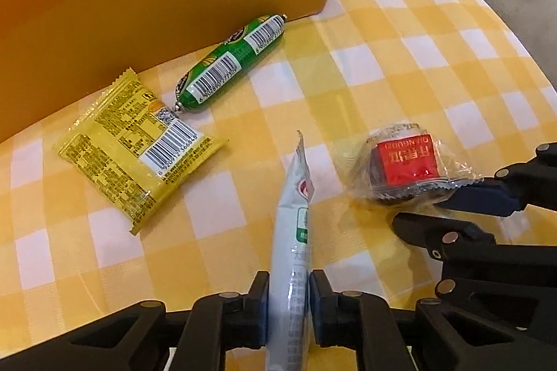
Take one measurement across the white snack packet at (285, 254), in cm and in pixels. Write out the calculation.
Physical size ≈ 1.3 cm
Endpoints: (271, 254), (310, 256)
Size in pixels = √((310 - 271)² + (256 - 254)²) = 39 px
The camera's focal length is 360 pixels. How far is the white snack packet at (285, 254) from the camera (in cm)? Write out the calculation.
Distance = focal length × physical size / size in pixels = 360 × 1.3 / 39 = 12.0 cm
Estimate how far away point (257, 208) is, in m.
0.185
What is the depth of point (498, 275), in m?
0.110
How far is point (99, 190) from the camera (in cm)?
17.8
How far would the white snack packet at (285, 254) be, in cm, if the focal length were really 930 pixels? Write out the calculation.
Distance = focal length × physical size / size in pixels = 930 × 1.3 / 39 = 31.0 cm
